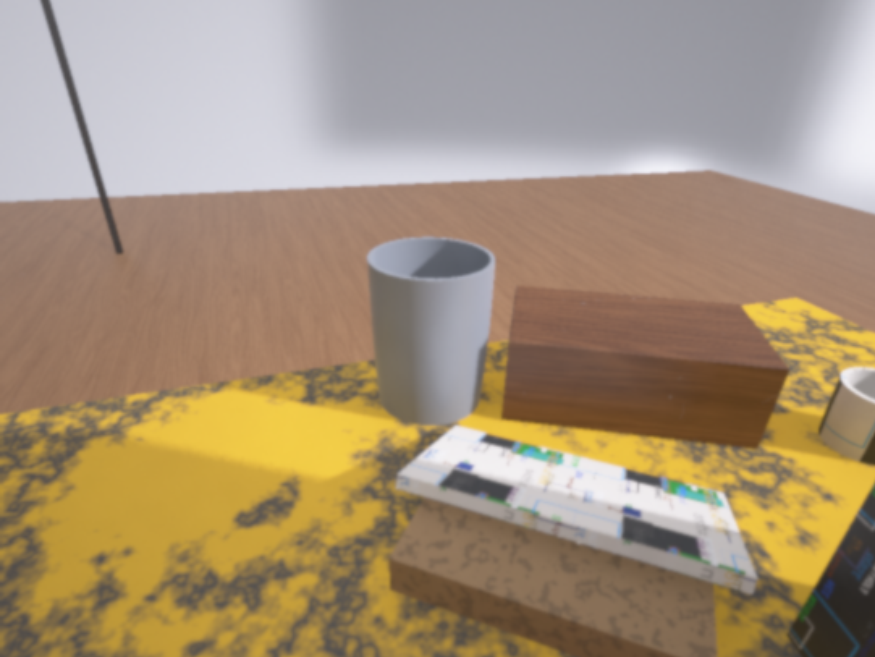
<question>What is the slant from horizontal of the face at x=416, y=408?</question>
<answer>About 86°</answer>
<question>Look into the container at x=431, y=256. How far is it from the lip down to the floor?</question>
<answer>About 8.1 cm</answer>
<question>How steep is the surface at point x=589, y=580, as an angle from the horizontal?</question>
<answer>About 0°</answer>
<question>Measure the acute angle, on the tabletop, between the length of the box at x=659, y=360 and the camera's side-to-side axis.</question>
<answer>About 10°</answer>
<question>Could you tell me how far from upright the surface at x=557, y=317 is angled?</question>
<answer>About 90°</answer>
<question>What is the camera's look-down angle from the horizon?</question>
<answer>About 27°</answer>
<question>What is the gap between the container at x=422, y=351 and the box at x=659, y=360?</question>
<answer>About 1.1 cm</answer>
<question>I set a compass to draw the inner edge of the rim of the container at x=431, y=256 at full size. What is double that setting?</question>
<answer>About 5.9 cm</answer>
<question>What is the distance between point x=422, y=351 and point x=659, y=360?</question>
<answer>About 11.5 cm</answer>
